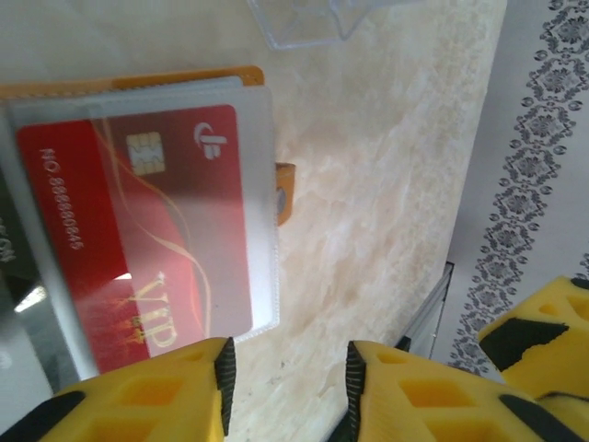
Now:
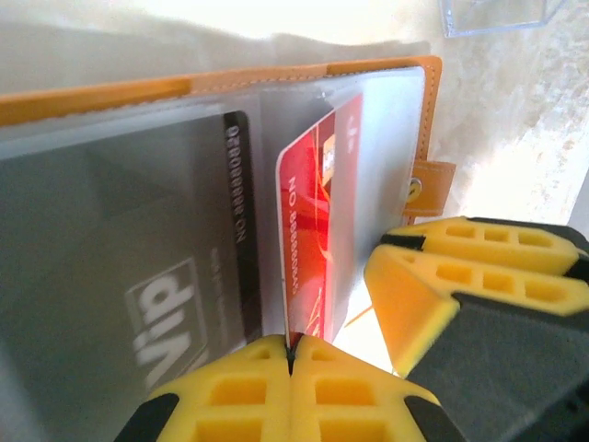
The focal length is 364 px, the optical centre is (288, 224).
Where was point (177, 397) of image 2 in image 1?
on the gripper
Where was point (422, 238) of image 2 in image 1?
moved
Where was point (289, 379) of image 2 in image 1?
moved
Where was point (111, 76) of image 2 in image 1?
out of view
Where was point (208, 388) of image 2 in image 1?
on the gripper
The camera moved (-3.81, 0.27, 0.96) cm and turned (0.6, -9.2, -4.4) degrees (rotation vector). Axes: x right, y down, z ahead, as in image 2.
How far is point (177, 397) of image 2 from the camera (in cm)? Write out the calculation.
Same point in image 1: it moves with the camera, so can't triangulate
Depth ≈ 6.2 cm
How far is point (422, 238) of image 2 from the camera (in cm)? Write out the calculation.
Same point in image 1: it moved, so can't triangulate
Depth ≈ 13.4 cm
